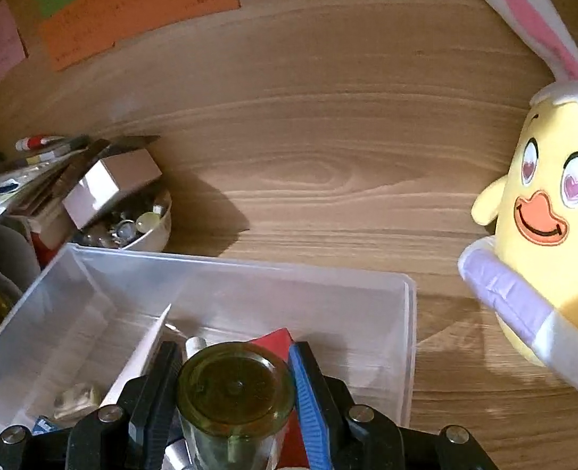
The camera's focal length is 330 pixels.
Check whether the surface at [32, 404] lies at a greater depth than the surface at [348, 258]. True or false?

False.

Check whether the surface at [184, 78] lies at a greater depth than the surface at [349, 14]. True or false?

True.

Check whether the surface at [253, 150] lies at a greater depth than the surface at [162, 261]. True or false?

True.

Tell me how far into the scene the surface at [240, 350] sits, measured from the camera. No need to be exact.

0.11 meters.

